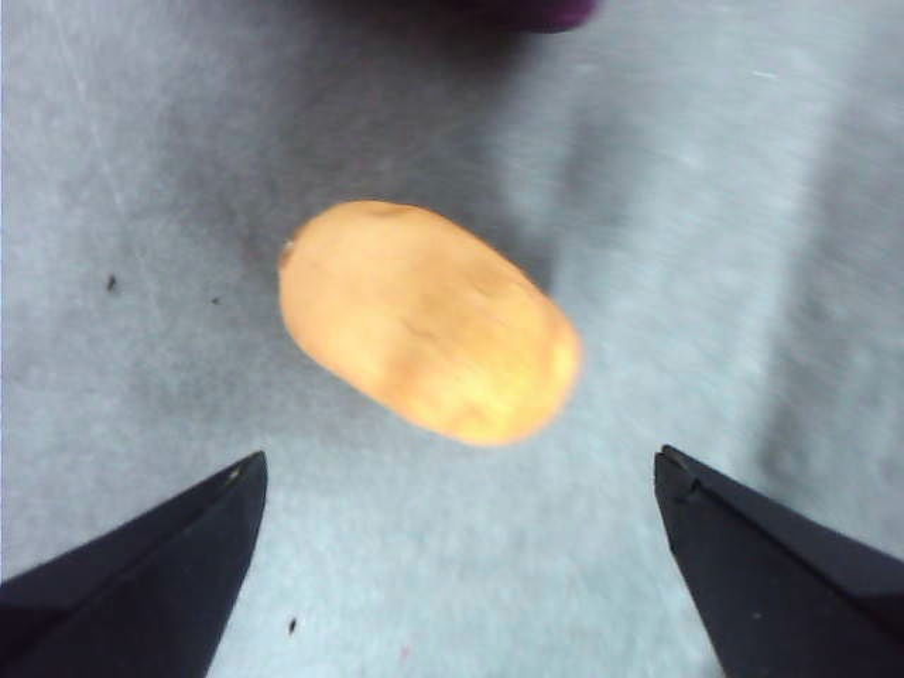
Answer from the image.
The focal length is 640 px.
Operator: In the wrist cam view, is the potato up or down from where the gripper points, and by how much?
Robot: up 2cm
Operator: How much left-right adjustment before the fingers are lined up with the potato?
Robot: left 1cm
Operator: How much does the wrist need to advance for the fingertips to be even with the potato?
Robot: 4cm
